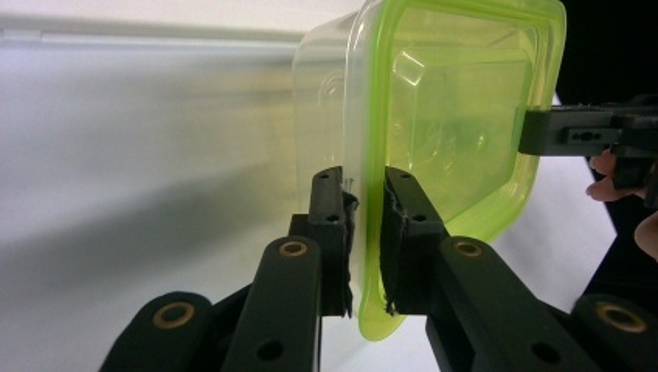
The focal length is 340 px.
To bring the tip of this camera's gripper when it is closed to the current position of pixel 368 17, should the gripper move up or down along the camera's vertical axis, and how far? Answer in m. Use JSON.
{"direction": "up", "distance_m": 0.050}

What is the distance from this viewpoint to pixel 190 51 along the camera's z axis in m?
0.152

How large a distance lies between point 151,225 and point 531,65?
20.6 centimetres

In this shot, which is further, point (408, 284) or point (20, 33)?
point (20, 33)

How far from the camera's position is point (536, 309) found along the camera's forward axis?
54mm

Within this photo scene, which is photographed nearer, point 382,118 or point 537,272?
point 382,118

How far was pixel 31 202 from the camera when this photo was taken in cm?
10.5

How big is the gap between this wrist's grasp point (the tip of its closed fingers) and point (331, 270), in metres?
0.040

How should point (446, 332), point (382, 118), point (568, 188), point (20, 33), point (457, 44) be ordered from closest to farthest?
1. point (446, 332)
2. point (382, 118)
3. point (20, 33)
4. point (457, 44)
5. point (568, 188)

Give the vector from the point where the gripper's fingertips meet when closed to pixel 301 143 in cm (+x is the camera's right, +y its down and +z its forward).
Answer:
(-2.2, -2.7, 4.3)

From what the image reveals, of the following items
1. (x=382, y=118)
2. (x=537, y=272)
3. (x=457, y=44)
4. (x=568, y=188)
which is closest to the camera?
(x=382, y=118)

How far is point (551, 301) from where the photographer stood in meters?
0.280

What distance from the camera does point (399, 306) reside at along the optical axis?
81 mm

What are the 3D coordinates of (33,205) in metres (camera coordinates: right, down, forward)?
(-0.093, 0.006, 0.105)

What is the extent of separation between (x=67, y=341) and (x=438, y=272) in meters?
0.110

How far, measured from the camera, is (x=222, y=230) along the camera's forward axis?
0.138 meters

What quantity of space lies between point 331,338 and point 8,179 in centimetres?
13.2

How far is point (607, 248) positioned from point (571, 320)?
0.441 metres

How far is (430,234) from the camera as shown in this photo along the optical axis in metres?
0.075

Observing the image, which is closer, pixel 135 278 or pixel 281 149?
pixel 135 278

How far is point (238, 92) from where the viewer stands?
0.528 feet

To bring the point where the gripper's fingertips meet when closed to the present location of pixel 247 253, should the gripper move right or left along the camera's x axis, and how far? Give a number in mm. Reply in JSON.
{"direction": "left", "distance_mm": 44}

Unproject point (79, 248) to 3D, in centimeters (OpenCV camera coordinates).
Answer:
(-8.1, 2.0, 10.9)

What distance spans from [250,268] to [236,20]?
0.113 m

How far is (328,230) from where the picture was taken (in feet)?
0.247

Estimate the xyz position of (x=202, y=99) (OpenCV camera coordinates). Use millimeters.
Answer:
(-56, -38, 149)

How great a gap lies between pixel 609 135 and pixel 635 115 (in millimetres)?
15
